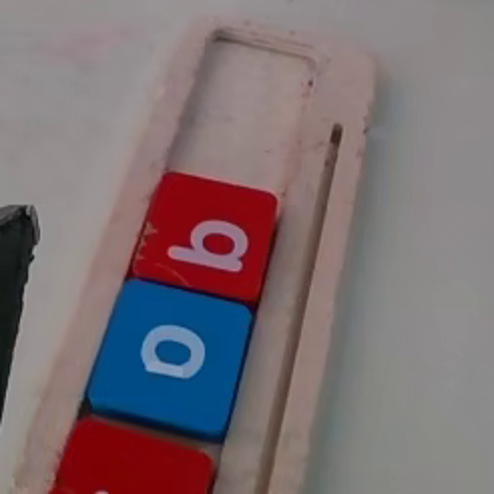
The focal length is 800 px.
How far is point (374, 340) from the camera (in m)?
0.192
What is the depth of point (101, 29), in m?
0.240
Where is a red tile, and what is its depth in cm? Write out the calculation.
Position in the image: (207, 227)
Opposite edges: (145, 221), (270, 251)
Span in the image = sqrt((270 - 145)**2 + (251 - 221)**2) = 129 px
Actual span ~ 3.1 cm
Distance from the camera = focal length * actual span / span in the image = 800 * 3.1 / 129 = 19.2 cm
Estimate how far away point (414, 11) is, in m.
0.257
